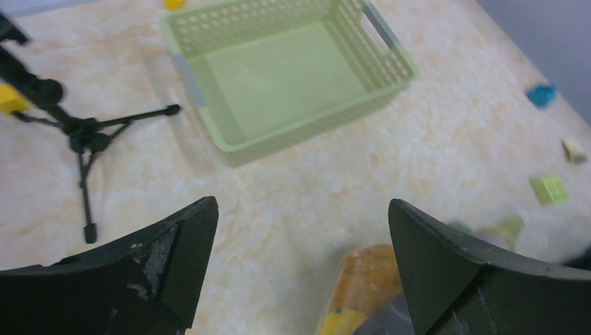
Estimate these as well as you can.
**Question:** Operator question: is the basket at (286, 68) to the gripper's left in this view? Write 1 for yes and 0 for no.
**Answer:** 1

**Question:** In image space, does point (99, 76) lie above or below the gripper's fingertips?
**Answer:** above

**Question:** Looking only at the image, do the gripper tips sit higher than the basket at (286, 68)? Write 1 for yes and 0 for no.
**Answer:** 0

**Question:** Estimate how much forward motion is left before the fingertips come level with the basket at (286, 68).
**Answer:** approximately 13.8 in

